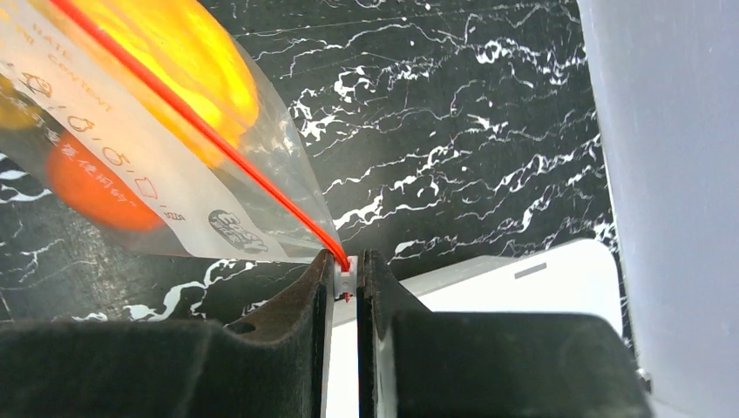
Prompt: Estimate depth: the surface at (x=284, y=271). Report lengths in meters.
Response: 0.369 meters

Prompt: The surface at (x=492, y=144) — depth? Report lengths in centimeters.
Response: 47.1 centimeters

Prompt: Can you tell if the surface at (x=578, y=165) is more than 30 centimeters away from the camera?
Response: Yes

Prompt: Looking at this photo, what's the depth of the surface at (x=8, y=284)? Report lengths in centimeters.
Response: 28.4 centimeters

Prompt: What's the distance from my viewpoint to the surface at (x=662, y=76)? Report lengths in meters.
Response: 0.488 meters

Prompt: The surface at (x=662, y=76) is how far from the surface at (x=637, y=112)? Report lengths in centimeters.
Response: 5.4 centimeters

